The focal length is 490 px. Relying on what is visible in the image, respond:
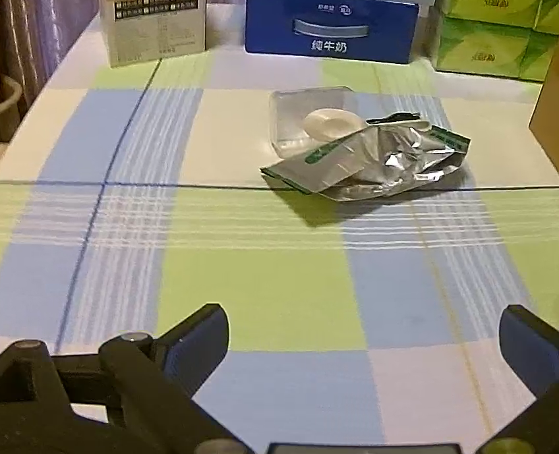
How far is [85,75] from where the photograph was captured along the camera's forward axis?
582mm

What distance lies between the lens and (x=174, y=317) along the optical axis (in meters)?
0.348

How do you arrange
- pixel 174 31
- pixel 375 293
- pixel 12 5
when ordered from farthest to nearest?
pixel 12 5
pixel 174 31
pixel 375 293

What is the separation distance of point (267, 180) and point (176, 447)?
403 mm

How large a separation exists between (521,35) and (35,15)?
1544mm

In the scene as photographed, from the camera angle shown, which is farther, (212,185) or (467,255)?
(212,185)

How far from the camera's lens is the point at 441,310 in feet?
1.175

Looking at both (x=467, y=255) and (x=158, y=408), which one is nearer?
(x=158, y=408)

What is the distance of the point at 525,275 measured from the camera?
15.09 inches

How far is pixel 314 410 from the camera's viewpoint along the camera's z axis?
0.299m

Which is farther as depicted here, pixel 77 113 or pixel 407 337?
pixel 77 113

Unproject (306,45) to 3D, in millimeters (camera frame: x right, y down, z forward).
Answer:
(32, -243, 629)

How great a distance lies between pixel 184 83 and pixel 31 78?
1341mm

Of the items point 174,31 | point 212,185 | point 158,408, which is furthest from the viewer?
point 174,31

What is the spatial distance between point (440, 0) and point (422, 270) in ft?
1.347

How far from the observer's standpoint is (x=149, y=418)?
0.238 feet

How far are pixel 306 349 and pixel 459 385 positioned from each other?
109 mm

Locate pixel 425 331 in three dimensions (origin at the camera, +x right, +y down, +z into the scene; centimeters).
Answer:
(10.5, 7.8, 34.4)

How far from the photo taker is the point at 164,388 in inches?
3.22

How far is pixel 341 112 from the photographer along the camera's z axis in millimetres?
464

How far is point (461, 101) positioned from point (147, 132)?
15.24 inches

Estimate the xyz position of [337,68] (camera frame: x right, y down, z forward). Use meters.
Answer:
(0.073, -0.210, 0.622)

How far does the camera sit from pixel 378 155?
0.439 m
